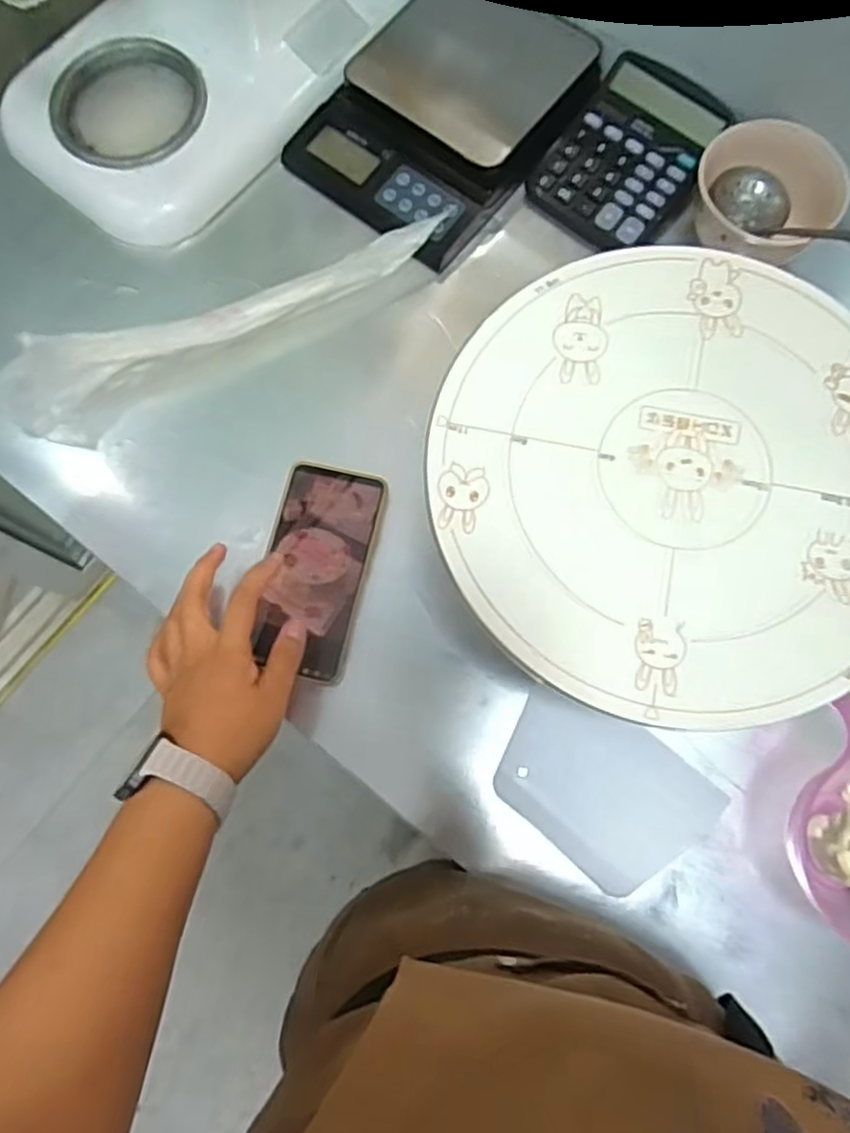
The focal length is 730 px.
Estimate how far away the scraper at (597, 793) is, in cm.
51.0
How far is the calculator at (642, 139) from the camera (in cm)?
62.0
